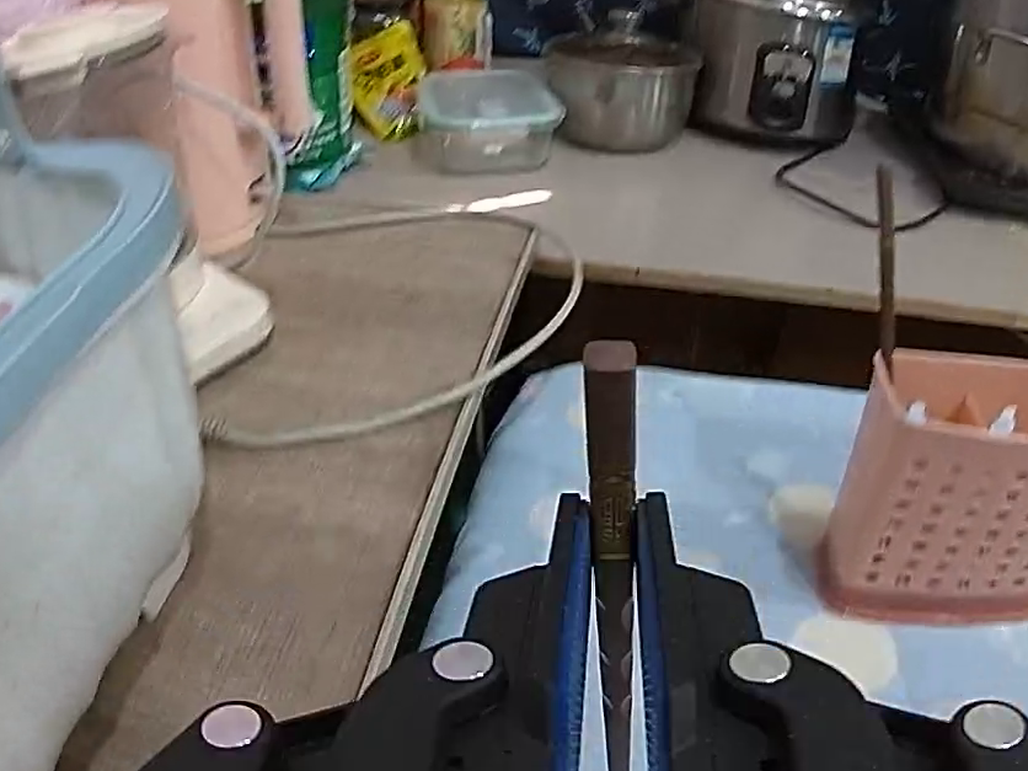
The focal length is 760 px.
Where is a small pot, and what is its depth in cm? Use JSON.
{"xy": [626, 87], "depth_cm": 81.3}
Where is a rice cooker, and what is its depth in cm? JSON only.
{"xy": [777, 4], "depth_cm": 80.5}
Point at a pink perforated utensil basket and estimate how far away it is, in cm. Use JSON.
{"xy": [954, 520], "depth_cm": 35.0}
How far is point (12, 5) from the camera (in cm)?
39.2
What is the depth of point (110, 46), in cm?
33.3
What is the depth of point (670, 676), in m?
0.076
